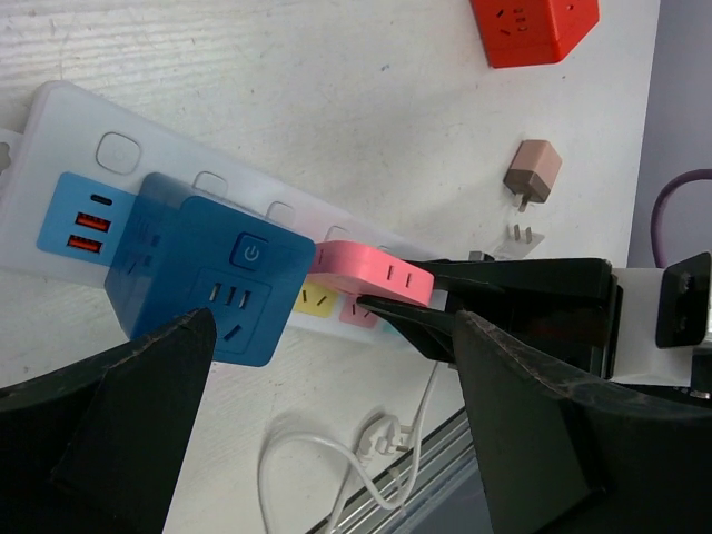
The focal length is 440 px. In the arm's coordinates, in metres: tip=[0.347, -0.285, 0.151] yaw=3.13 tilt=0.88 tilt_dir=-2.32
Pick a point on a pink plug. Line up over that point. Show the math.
Pink plug: at (349, 267)
Where the gripper would land: (271, 289)
Gap right in the picture ≈ 0.039 m
Gap up in the picture ≈ 0.003 m
Picture right, in the arm's axes = (cos(yaw), sin(yaw)) = (cos(3.13), sin(3.13)) = (-1.000, 0.012)
Picture up, in the arm's axes = (-sin(yaw), cos(yaw)) = (-0.012, -1.000)
Move = gap right · picture right + gap up · picture up = 0.039 · (-1.000, 0.012) + 0.003 · (-0.012, -1.000) = (-0.039, -0.003) m
Target = tip + move = (0.347, -0.285) + (-0.039, -0.003) = (0.308, -0.288) m
Distance to move = √((-0.039)² + (-0.003)²) = 0.039 m
Lined up before the move (within 0.02 m)? 0.039 ≥ 0.02, so no
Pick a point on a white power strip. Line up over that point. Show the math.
White power strip: at (80, 134)
Where the gripper would land: (271, 289)
Gap right in the picture ≈ -0.053 m
Gap up in the picture ≈ 0.063 m
Picture right, in the arm's axes = (cos(yaw), sin(yaw)) = (cos(3.13), sin(3.13)) = (-1.000, 0.012)
Picture up, in the arm's axes = (-sin(yaw), cos(yaw)) = (-0.012, -1.000)
Move = gap right · picture right + gap up · picture up = -0.053 · (-1.000, 0.012) + 0.063 · (-0.012, -1.000) = (0.052, -0.064) m
Target = tip + move = (0.347, -0.285) + (0.052, -0.064) = (0.399, -0.349) m
Distance to move = √(0.052² + (-0.064)²) = 0.082 m
Lined up before the move (within 0.02 m)? 0.082 ≥ 0.02, so no
